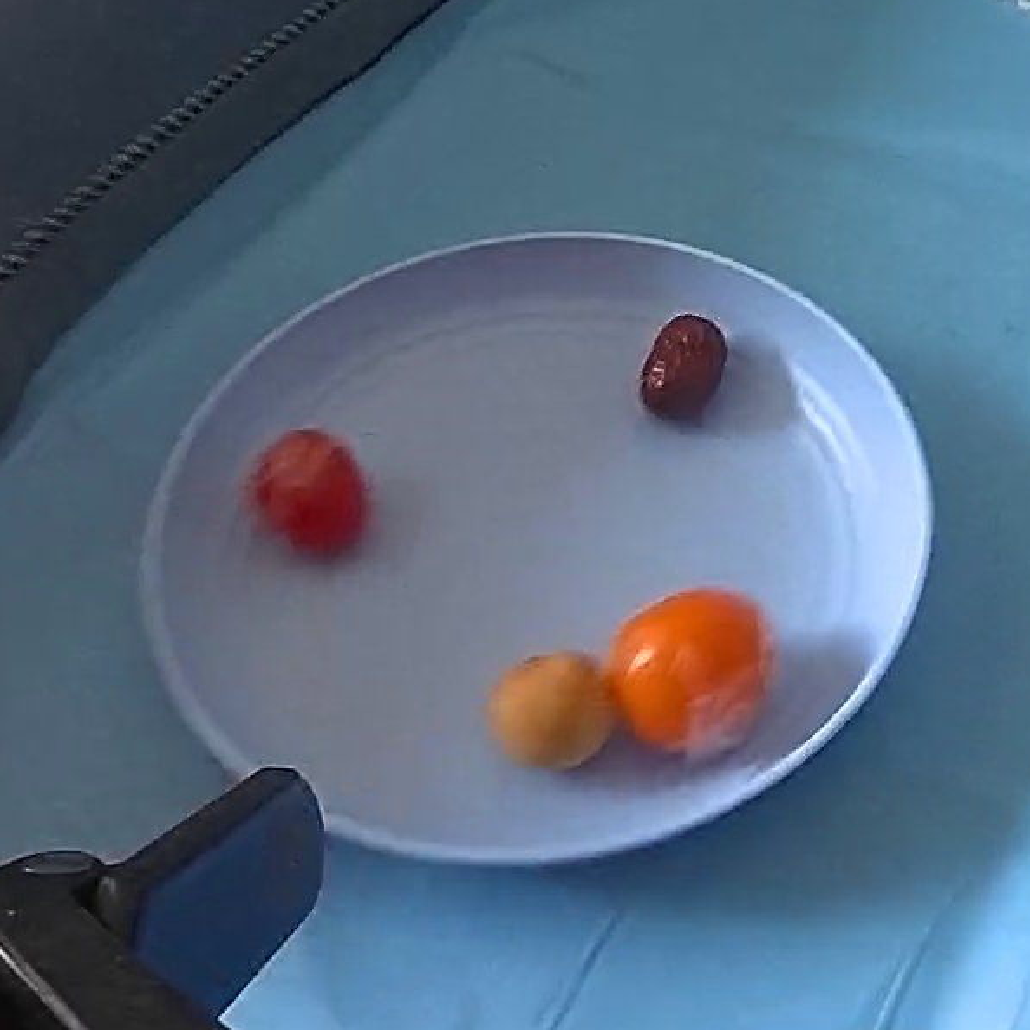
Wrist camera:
If this camera image were flipped horizontally once, which side of the dark red date would the red cherry tomato seen at (309, 489) be on: right or left? Return JSON.
=> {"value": "right"}
If the dark red date swapped spots with whatever lies at the centre of the frame, would the centre item head left or right? Return JSON.
=> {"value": "right"}
The arm nudges the red cherry tomato seen at (309, 489) directly toward the orange tangerine seen at (691, 666). In which image direction does the red cherry tomato seen at (309, 489) move, right or left? Return JSON.
=> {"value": "right"}
